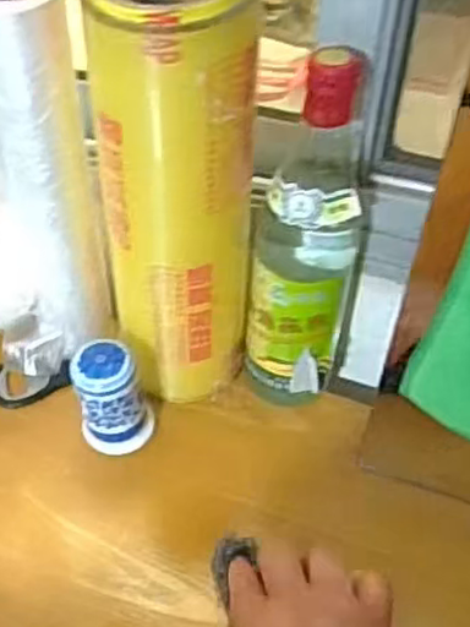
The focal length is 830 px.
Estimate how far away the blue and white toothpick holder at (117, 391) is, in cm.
58.3
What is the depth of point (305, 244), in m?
0.499
